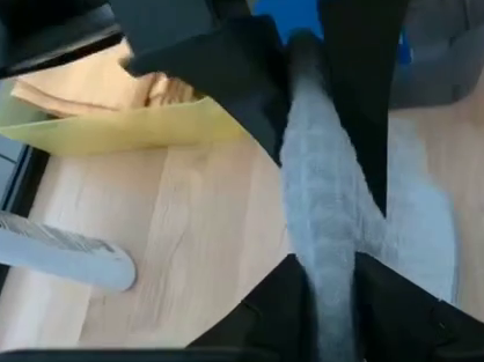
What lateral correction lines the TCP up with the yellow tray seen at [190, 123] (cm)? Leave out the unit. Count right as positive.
-9.5

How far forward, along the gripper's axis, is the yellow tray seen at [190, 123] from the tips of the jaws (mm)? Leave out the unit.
222

